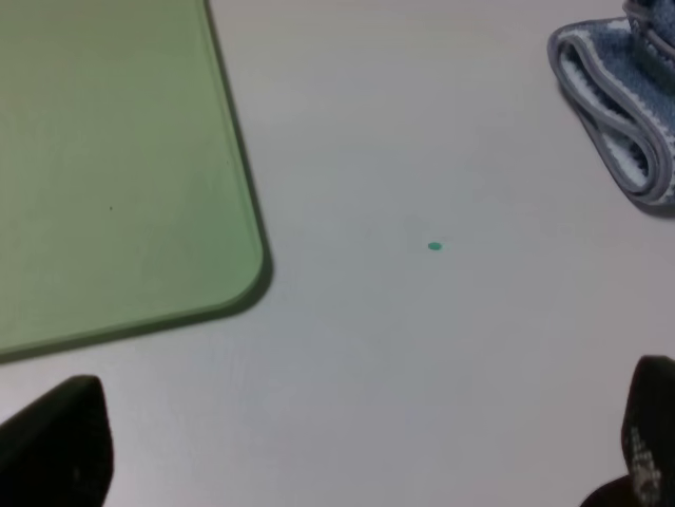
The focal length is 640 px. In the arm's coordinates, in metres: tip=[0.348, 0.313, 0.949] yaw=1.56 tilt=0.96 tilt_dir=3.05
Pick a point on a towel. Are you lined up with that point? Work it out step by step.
Towel: pixel (622, 105)
Spot straight below the gripper: below the image
Gap right in the image ≈ 0.201 m
Gap up in the image ≈ 0.265 m
Image right, in the arm's axes = (cos(yaw), sin(yaw)) = (cos(1.56), sin(1.56)) = (0.011, 1.000)
Image up, in the arm's axes = (-sin(yaw), cos(yaw)) = (-1.000, 0.011)
Move = gap right × image right + gap up × image up = 0.201 × (0.011, 1.000) + 0.265 × (-1.000, 0.011) = (-0.263, 0.204) m
Goal = tip + move = (0.348, 0.313) + (-0.263, 0.204) = (0.085, 0.517) m
Length of the move = √((-0.263)² + 0.204²) = 0.333 m
Lined up (within 0.02 m)? 0.333 ≥ 0.02, so no
